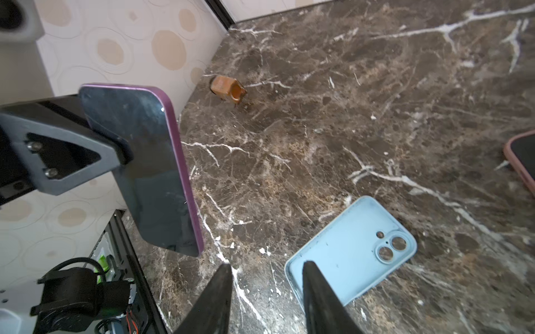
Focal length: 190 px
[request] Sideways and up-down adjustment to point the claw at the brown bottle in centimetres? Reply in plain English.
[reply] The end effector points straight at the brown bottle after shifting 9.3 centimetres left and 4.2 centimetres up.
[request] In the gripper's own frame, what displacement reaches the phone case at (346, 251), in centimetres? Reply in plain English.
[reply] Using the gripper's own axes, the move from the fingertips to the phone case at (346, 251) is 10.0 centimetres right, 10.7 centimetres down and 10.0 centimetres forward.
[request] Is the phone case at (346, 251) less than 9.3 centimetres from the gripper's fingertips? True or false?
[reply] false
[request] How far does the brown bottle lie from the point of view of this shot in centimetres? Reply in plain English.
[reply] The brown bottle has a depth from the camera of 44.3 centimetres.
